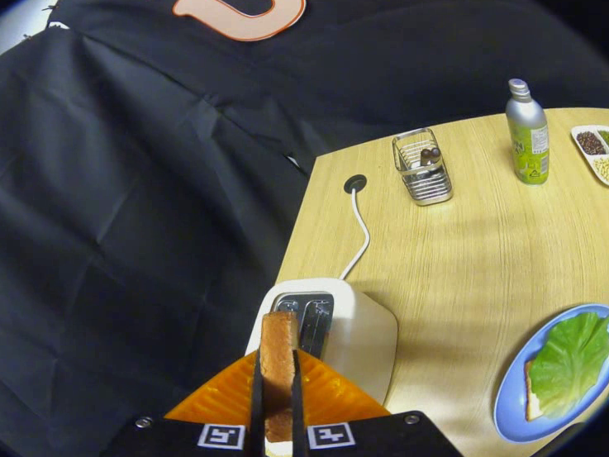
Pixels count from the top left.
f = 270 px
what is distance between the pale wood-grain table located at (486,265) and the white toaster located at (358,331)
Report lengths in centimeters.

Approximately 23.0cm.

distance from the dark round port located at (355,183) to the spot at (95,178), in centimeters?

Approximately 68.7cm.

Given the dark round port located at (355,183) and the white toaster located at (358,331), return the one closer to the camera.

The white toaster.

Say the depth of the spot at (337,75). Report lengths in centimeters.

Approximately 61.2cm.

